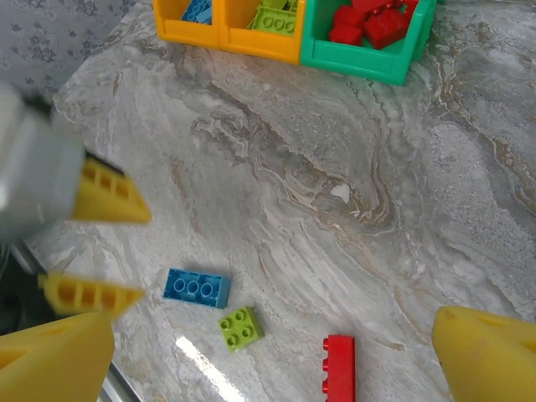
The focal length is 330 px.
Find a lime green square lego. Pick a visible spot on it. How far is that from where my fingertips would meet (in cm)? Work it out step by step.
Where the fingertips would meet: pixel (272, 325), depth ≈ 9.3 cm
Lime green square lego: pixel (240, 328), depth ≈ 30.4 cm
Forward = object depth − fingertip depth = 30.4 − 9.3 = 21.1 cm
Right of the fingertips ≈ -2.7 cm
Down from the fingertips ≈ 8.3 cm
Straight-line distance = √(forward² + right² + down²) = √(21.1² + (-2.7)² + 8.3²) = 22.8 cm
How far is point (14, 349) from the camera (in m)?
0.070
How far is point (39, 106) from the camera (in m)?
0.129
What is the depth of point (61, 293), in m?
0.166
